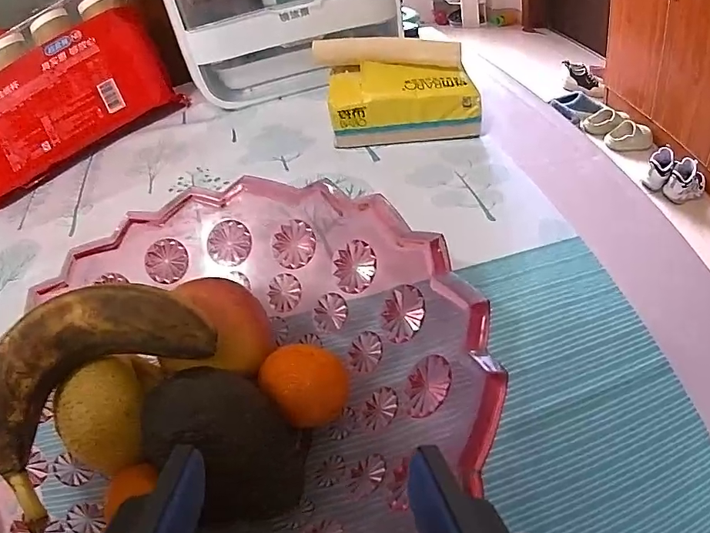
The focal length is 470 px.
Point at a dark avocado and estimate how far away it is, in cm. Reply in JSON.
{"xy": [227, 442], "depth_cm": 18.2}
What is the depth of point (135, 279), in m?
0.29
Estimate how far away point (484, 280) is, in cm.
28.6
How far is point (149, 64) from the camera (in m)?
0.50
